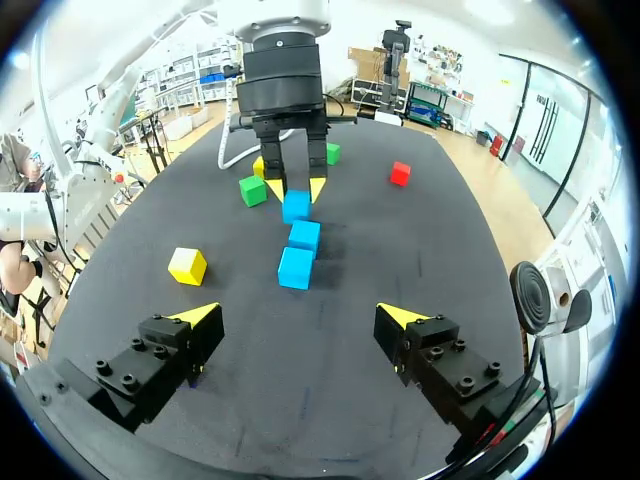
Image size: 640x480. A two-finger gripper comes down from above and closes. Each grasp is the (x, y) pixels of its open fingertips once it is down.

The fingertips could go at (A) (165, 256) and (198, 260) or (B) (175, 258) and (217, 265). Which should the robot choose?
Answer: B

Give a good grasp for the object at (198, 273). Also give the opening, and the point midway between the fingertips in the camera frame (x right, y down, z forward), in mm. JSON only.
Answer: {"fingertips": [[176, 300], [204, 244]], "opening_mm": 79, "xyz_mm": [-132, 44, 212]}

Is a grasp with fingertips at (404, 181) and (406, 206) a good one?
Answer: No

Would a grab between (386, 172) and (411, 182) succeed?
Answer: Yes

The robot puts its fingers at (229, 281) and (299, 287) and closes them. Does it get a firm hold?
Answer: No

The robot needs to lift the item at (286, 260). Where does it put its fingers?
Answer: [[272, 269], [321, 277]]

